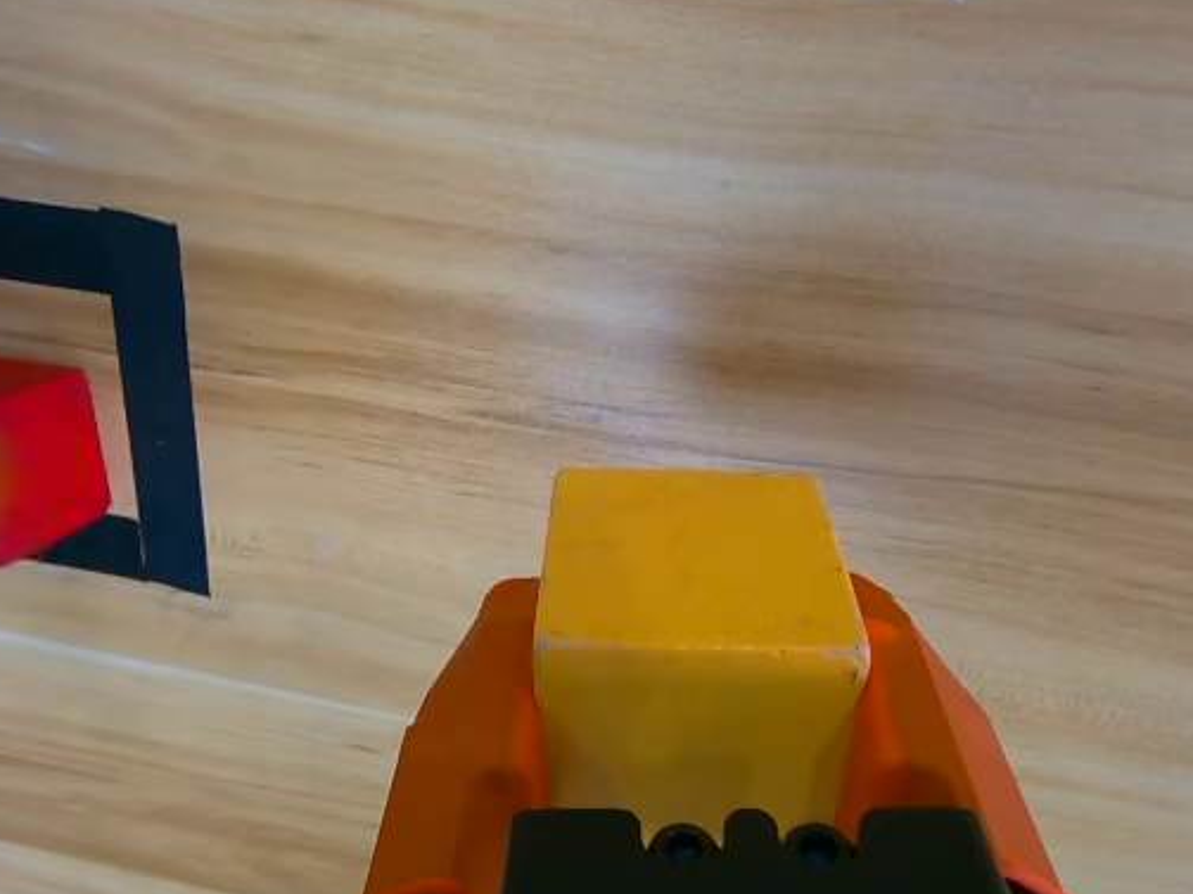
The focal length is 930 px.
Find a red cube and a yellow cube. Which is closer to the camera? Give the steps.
Red cube: pixel (20, 454), depth ≈ 22.2 cm
Yellow cube: pixel (698, 591), depth ≈ 12.1 cm
Compare the depths: 12.1 < 22.2
Closer to the camera: yellow cube
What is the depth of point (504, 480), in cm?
23.4
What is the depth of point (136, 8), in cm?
20.0
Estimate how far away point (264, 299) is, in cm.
22.4
